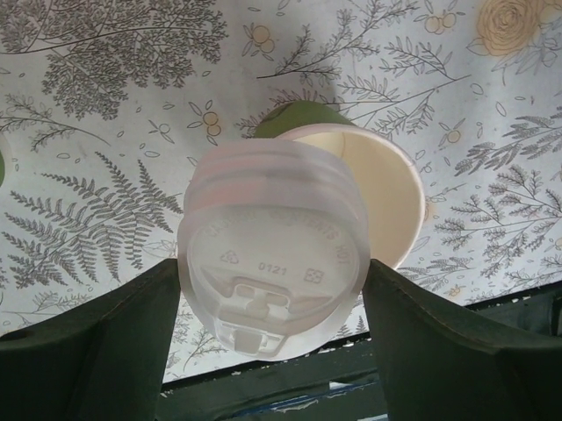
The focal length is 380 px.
- What is the true 3D distance from pixel (541, 213) to pixel (148, 218)? Round it. Tell me briefly.
- Estimated: 0.31 meters.
- 0.1 meters — is pixel (183, 163) closer than that to the camera? Answer yes or no.
- No.
- Work out how far pixel (141, 378) is from pixel (39, 198). Round it. Answer in a sentence.
- My estimate is 0.22 meters.
- What's the z-distance of pixel (234, 381) from the camera? Round it. Tell me briefly.
- 0.37 meters or so.
